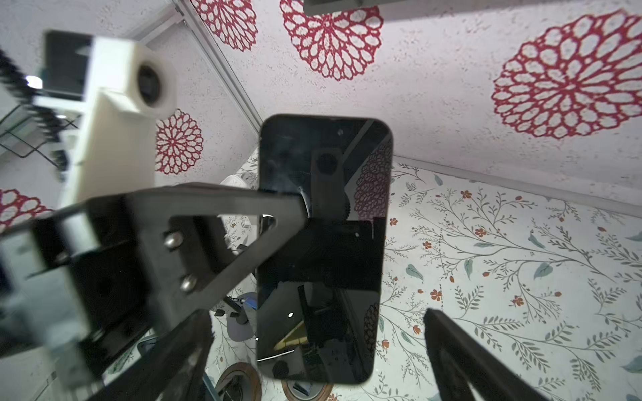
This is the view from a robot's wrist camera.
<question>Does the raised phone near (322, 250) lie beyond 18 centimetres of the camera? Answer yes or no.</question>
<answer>No.</answer>
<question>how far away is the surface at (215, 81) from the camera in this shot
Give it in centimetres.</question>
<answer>66.3 centimetres.</answer>
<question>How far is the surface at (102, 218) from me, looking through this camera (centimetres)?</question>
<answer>The surface at (102, 218) sits about 8.8 centimetres away.</answer>
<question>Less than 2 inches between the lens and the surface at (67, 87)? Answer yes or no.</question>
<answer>No.</answer>
